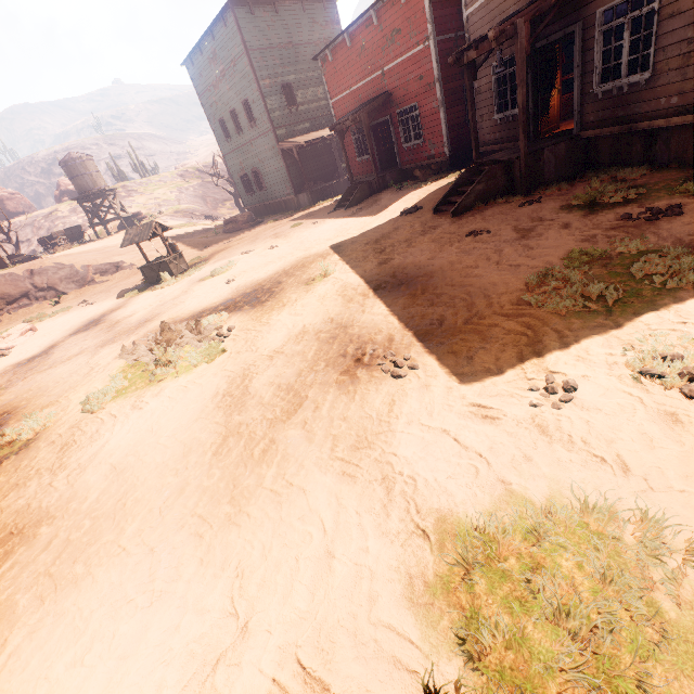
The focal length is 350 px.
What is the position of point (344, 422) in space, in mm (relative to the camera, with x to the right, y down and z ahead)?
(-29, 813, 3742)

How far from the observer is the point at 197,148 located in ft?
238

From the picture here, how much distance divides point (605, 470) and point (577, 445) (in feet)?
0.81

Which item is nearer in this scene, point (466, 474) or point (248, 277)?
point (466, 474)

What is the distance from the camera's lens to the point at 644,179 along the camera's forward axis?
7.32 meters

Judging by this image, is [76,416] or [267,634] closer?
[267,634]

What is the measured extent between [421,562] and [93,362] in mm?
8683

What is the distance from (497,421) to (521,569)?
4.20 ft

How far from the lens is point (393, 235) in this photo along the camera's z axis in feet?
32.3

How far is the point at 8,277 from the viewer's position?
66.1 ft

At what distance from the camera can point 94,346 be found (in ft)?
30.8

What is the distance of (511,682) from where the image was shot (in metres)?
1.70

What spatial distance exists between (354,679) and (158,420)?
413 centimetres

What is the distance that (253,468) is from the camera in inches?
139

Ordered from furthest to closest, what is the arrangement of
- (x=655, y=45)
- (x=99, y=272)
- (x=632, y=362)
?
1. (x=99, y=272)
2. (x=655, y=45)
3. (x=632, y=362)

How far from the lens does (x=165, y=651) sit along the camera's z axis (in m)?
2.30

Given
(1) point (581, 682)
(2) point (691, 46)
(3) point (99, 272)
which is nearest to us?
(1) point (581, 682)

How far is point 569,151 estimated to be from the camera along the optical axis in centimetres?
911

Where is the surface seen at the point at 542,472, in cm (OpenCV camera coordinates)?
(145, 93, 258)

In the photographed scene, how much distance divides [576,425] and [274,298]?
6563 millimetres

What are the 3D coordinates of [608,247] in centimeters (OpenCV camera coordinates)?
(402, -152, 533)

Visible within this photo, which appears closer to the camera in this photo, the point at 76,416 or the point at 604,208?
the point at 76,416

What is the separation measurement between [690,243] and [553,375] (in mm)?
3495
